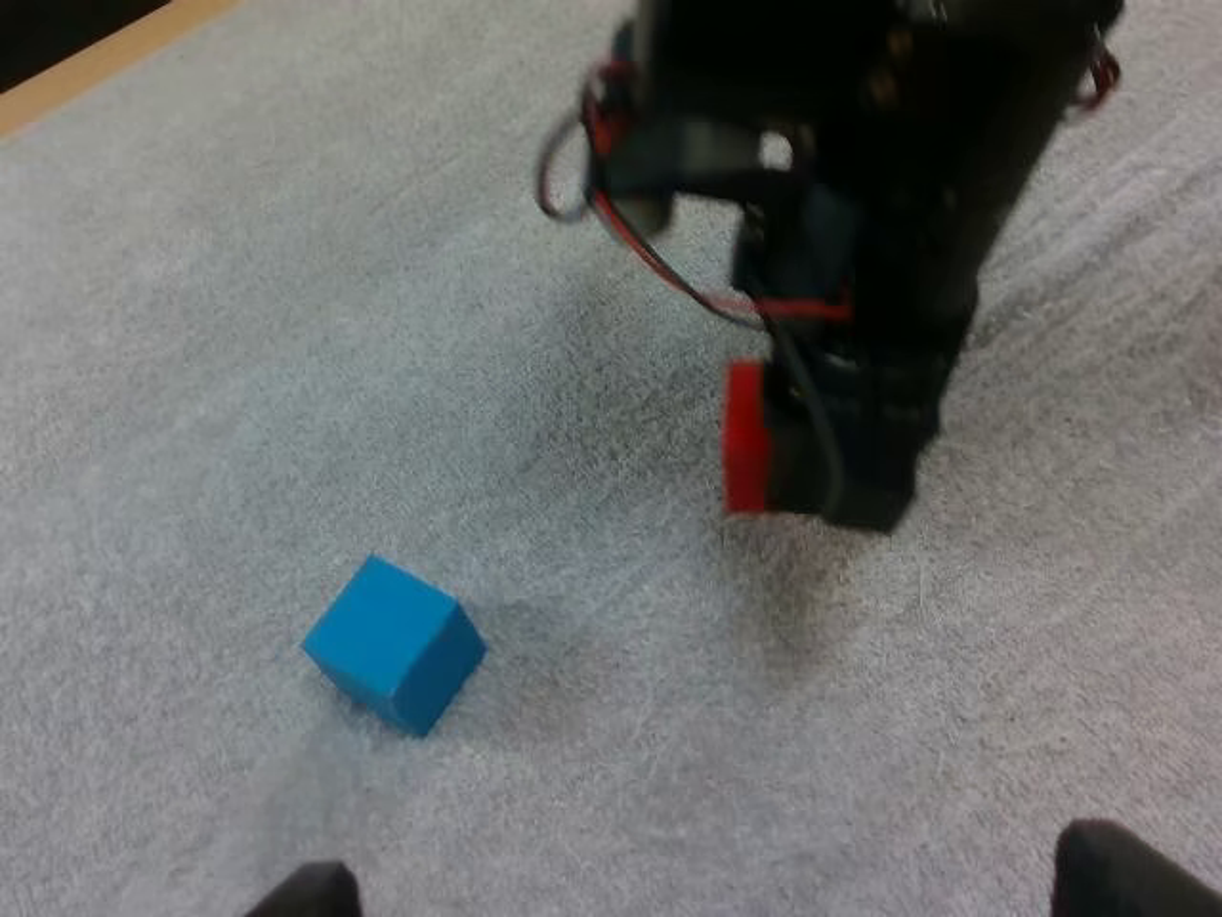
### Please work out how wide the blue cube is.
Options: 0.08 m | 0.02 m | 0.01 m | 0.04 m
0.04 m

